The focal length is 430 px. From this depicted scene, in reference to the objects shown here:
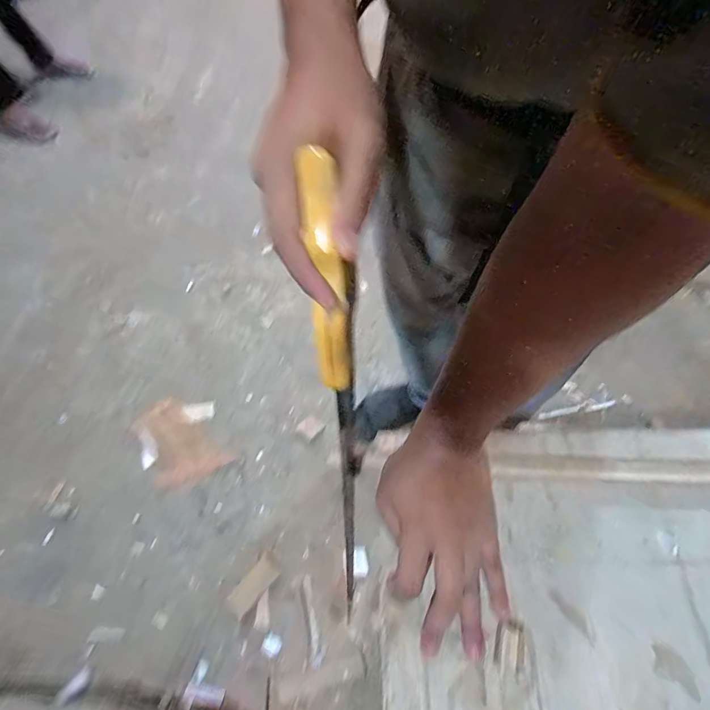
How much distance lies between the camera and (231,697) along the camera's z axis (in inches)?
33.95

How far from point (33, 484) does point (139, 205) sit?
1.035 metres

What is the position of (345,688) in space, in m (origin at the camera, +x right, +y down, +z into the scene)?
(-0.019, 0.678, 0.872)

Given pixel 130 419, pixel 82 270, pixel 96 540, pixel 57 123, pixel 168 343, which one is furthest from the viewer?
pixel 57 123

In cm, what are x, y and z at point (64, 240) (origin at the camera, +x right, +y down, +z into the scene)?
(-105.8, -41.9, 156.6)

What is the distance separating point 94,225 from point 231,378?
34.77 inches

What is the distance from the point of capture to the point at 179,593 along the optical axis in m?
0.963

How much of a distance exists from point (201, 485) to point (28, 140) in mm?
1722

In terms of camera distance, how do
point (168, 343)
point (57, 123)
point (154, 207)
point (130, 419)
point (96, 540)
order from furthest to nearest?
point (57, 123) > point (154, 207) > point (168, 343) > point (130, 419) > point (96, 540)

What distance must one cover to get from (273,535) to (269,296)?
719mm

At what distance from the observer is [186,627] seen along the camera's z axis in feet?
3.055

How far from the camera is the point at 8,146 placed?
5.786ft

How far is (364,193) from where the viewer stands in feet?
0.758

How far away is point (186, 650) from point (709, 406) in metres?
1.550

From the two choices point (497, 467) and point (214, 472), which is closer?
point (497, 467)

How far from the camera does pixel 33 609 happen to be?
3.134 ft

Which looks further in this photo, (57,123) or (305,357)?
(57,123)

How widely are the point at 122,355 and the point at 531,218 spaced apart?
1.295 meters

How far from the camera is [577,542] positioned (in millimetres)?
367

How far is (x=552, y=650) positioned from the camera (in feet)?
1.080

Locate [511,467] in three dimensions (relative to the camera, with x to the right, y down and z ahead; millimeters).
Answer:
(140, 101, 384)

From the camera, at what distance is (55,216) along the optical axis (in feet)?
5.311

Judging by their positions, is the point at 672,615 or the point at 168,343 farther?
the point at 168,343
